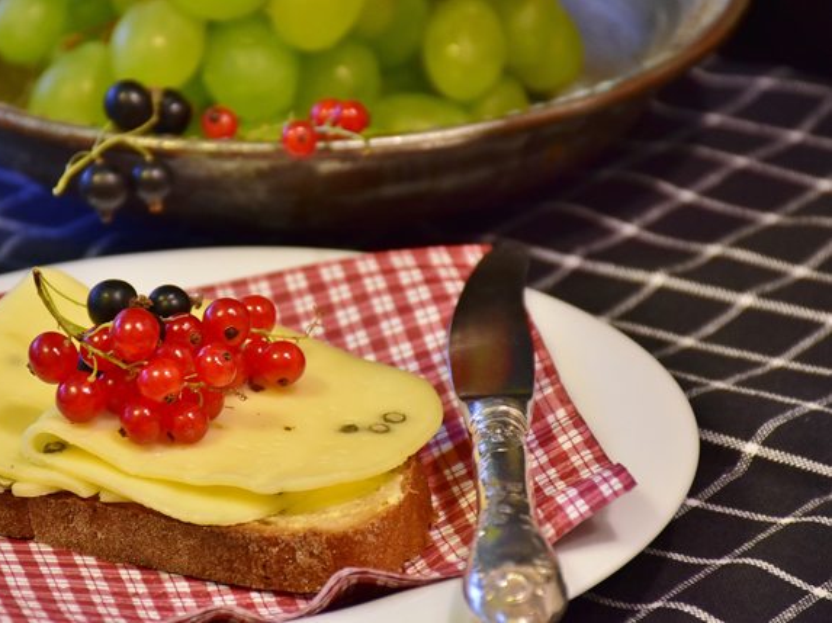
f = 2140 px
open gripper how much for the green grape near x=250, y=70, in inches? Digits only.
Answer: 1
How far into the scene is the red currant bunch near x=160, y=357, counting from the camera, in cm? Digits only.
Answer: 42
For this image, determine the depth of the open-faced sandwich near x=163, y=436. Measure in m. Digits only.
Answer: 0.42
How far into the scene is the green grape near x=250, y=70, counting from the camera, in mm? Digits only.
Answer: 546
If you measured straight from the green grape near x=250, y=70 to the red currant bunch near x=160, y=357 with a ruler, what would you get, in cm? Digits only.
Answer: 14
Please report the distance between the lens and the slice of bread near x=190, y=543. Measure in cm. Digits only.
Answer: 42
